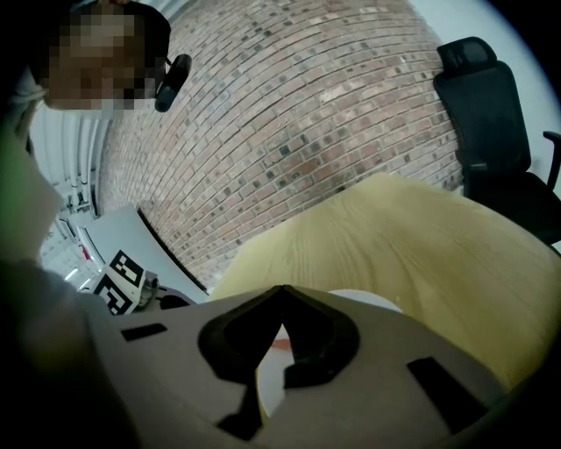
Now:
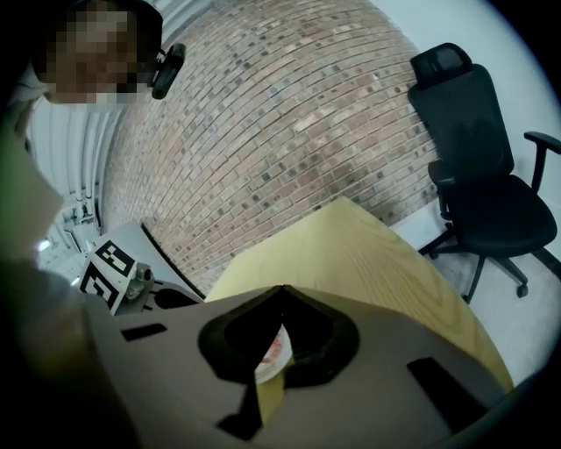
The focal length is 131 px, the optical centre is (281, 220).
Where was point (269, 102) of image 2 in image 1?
[293, 69]
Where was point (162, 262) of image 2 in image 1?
[160, 252]
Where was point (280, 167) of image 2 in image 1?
[301, 139]
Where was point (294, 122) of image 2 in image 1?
[321, 91]
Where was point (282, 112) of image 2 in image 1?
[307, 80]
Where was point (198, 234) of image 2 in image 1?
[200, 218]
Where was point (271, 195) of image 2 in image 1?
[289, 172]
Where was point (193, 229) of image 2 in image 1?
[194, 212]
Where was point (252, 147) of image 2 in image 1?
[269, 116]
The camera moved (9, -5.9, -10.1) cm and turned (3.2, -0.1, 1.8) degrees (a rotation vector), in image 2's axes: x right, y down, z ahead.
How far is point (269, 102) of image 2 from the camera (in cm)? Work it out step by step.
In image 1: (293, 69)
Lens distortion: too large to triangulate
Depth by eye ~ 53.1 cm
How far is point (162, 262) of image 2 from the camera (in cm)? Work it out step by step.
In image 1: (160, 252)
Lens distortion: too large to triangulate
Depth by eye ~ 105.9 cm
